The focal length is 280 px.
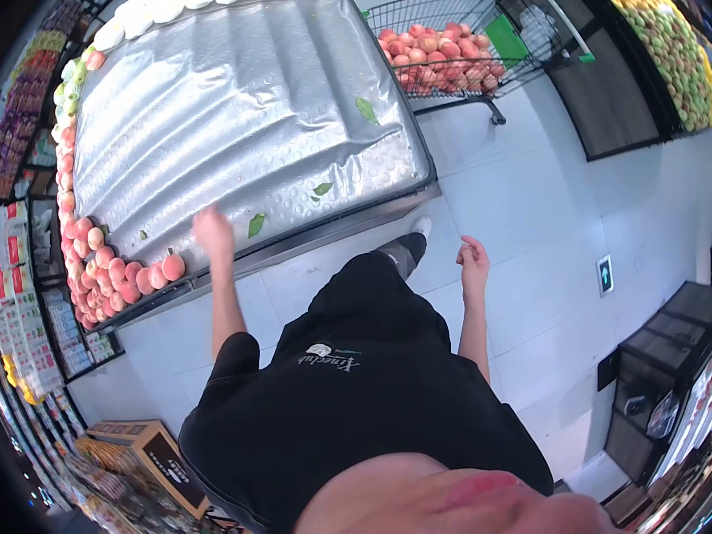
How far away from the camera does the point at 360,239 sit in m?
1.636

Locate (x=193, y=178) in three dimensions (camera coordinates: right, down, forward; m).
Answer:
(-0.431, -0.229, 0.602)

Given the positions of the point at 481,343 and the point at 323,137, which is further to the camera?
the point at 323,137

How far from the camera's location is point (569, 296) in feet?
5.033

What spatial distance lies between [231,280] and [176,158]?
38.9 cm

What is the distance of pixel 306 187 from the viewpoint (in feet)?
2.147

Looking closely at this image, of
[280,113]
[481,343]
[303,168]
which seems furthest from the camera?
[303,168]

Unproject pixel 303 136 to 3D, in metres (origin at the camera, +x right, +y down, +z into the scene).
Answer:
(-0.129, -0.307, 0.589)

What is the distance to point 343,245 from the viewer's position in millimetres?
1674

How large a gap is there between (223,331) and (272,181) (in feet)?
1.260

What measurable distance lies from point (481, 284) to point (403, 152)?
36.5 cm

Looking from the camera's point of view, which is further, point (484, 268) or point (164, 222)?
point (164, 222)

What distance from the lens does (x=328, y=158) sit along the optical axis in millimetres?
626

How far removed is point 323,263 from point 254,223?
3.351 feet

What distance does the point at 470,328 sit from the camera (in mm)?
512

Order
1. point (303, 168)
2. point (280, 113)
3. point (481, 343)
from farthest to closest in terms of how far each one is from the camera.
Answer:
1. point (303, 168)
2. point (280, 113)
3. point (481, 343)

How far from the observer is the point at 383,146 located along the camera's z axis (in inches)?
24.88

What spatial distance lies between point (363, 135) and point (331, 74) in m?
0.206

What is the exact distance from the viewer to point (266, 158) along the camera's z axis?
23.83 inches

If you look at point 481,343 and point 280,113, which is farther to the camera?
point 280,113

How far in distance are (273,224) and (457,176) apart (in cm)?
136.0

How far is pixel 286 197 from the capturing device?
0.663m

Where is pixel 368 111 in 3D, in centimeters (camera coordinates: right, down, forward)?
(2.6, -39.5, 61.5)
